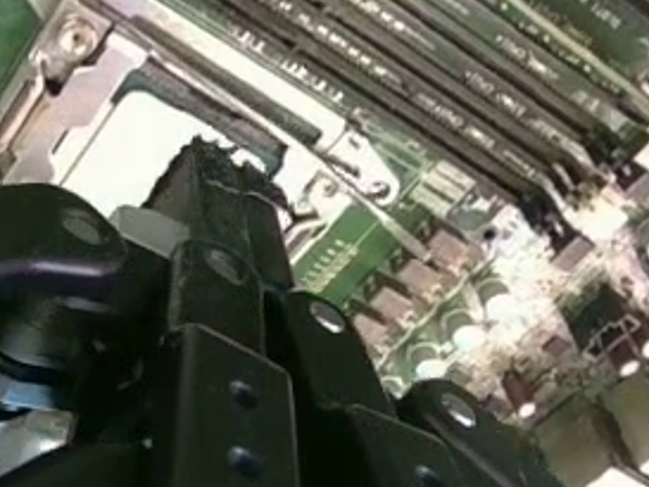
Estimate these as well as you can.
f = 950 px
Could you figure out which of the spot at pixel 8,231 and the spot at pixel 336,195 is farther away? Use a full sentence.
Answer:
Measured from the camera, the farther of the spot at pixel 8,231 and the spot at pixel 336,195 is the spot at pixel 336,195.
What distance is the spot at pixel 205,127 from the camera at? [cm] Use a full sentence.
Answer:
Looking through the camera, the spot at pixel 205,127 is about 21.2 cm away.
What depth would a depth sensor at the camera report for the spot at pixel 564,397? [cm] Use a full sentence.
Answer:
The depth at the spot at pixel 564,397 is 28.3 cm.
Ranking the spot at pixel 122,281 and the spot at pixel 379,86 by distance from the camera, which comes out farther? Use a full sentence.
Answer:
From the camera's viewpoint, the farther of the spot at pixel 122,281 and the spot at pixel 379,86 is the spot at pixel 379,86.
Based on this photo, what's the distance between the spot at pixel 379,86 and the spot at pixel 621,1? [cm] Use a full sentence.
Answer:
Taking depth into account, the spot at pixel 379,86 and the spot at pixel 621,1 are 5.1 cm apart.
Is the camera more than 40 cm away from the spot at pixel 621,1? Return a boolean.
Answer:
false
